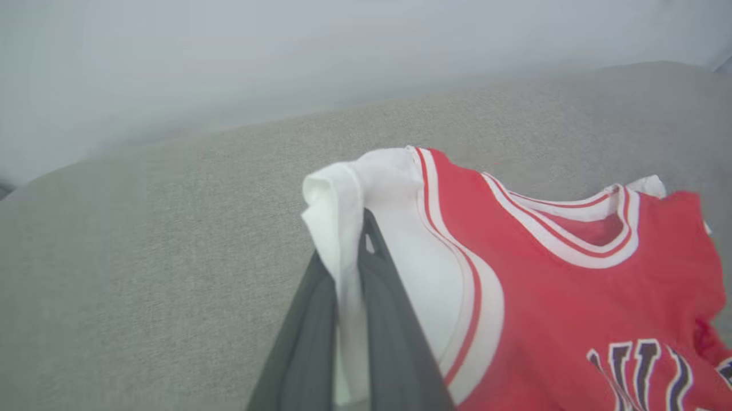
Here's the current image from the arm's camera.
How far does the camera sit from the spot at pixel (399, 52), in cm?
48.0 cm

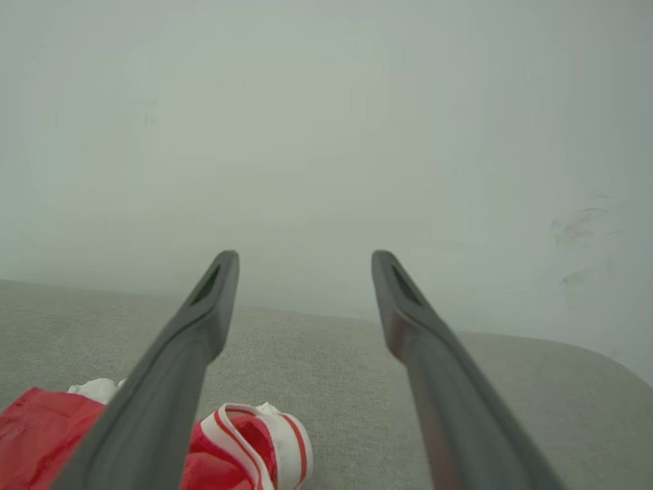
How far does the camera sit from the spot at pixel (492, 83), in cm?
49.9 cm

